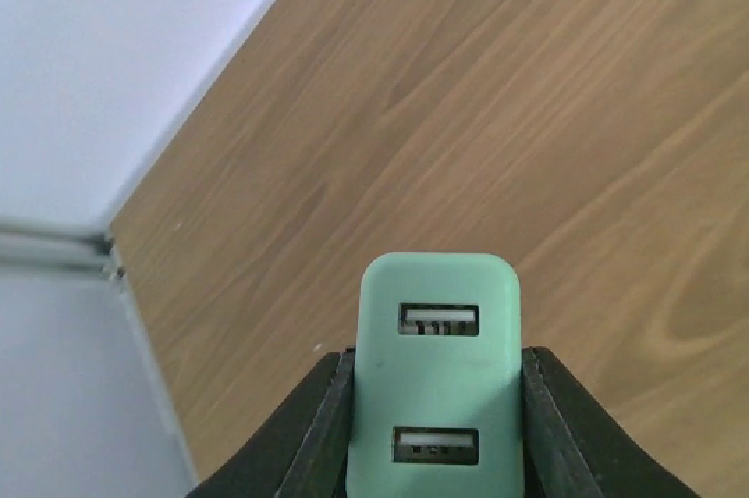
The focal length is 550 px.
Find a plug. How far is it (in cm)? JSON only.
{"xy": [435, 447], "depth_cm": 8.1}
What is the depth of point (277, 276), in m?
0.288
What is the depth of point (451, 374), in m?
0.083
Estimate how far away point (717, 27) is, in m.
0.201
